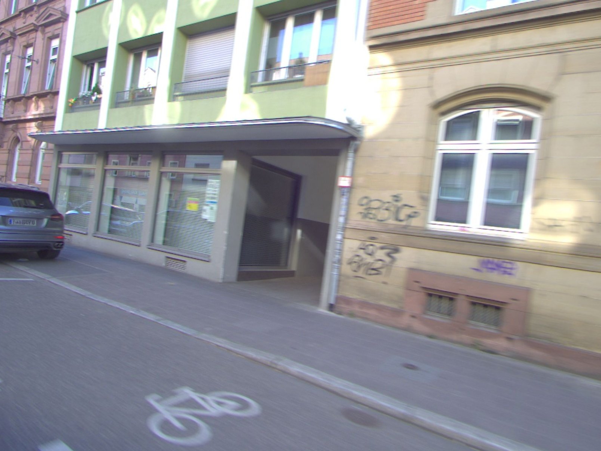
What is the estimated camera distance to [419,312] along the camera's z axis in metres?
6.12

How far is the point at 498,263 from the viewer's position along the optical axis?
5.52 meters

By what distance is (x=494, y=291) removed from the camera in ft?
18.0

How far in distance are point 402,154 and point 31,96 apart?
15.6 metres

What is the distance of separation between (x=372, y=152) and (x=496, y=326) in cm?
363

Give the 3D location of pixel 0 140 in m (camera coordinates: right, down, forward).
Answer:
(-12.94, -3.51, 17.03)

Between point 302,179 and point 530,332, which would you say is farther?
point 302,179

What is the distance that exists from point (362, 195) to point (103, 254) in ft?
27.7

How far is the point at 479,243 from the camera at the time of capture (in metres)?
5.69

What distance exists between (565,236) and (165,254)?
29.5 ft

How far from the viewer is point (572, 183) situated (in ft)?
16.9

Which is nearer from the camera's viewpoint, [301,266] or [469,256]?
[469,256]

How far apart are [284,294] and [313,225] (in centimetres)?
383

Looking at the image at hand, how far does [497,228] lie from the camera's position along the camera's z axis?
19.4 ft

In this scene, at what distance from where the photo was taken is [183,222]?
35.0 ft

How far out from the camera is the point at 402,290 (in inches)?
250

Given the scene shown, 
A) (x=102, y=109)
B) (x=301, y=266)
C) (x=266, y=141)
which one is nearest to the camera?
(x=266, y=141)

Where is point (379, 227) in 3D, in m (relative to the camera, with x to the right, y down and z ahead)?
(1.46, 0.03, 6.74)

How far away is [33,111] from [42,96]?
38.7 inches

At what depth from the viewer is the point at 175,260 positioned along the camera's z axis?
993 cm

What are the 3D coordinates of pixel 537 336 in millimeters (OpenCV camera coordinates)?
(3428, 1549, 5116)

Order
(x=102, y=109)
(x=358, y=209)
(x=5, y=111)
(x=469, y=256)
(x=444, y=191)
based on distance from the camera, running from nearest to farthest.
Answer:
1. (x=469, y=256)
2. (x=444, y=191)
3. (x=358, y=209)
4. (x=102, y=109)
5. (x=5, y=111)

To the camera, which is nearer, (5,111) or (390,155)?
(390,155)
